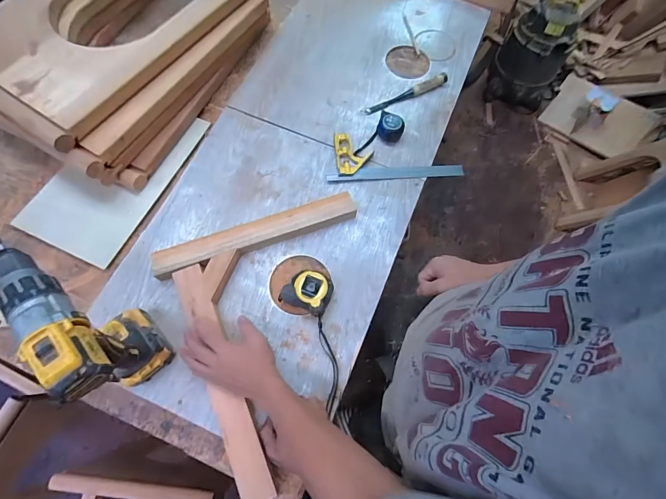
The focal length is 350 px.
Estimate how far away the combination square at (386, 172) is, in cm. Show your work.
Opposite edges: (326, 175), (462, 175)
True span ≈ 30.0 cm
Span in pixels = 462 - 326 = 136 px
Depth = focal length × true span / span in pixels = 350 × 30.0 / 136 = 77.2 cm
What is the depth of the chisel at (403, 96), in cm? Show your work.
Opposite edges: (365, 114), (448, 76)
True span ≈ 21.6 cm
Span in pixels = √((448 - 365)² + (114 - 76)²) = 91 px
Depth = focal length × true span / span in pixels = 350 × 21.6 / 91 = 83.1 cm
